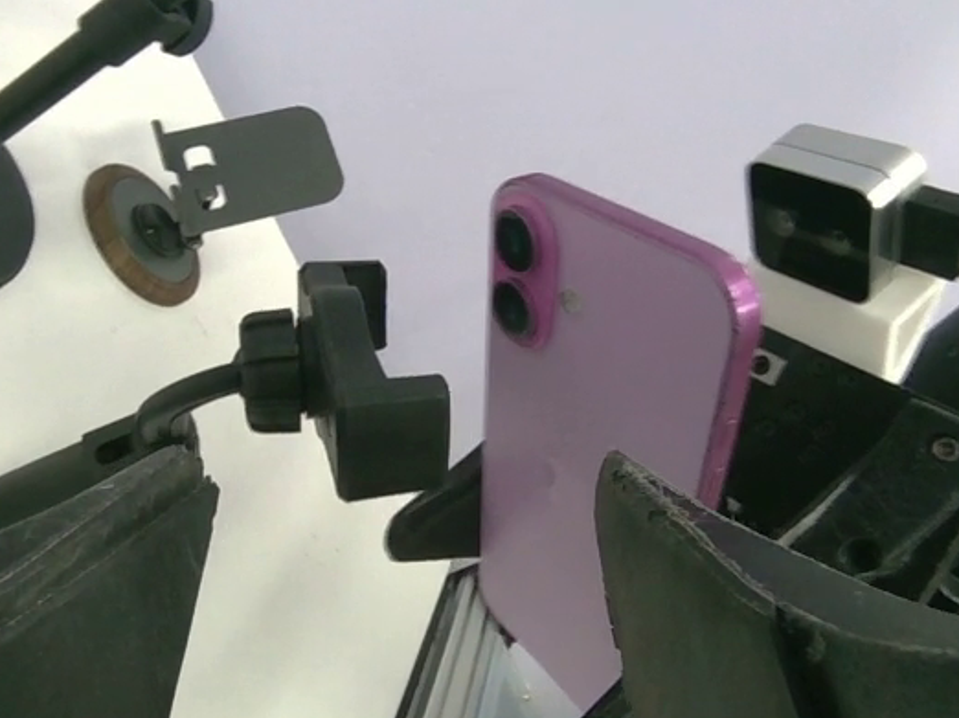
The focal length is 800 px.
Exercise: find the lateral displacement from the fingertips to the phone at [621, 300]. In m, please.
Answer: right by 0.04 metres
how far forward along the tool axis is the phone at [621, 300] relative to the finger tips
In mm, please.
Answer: 30 millimetres
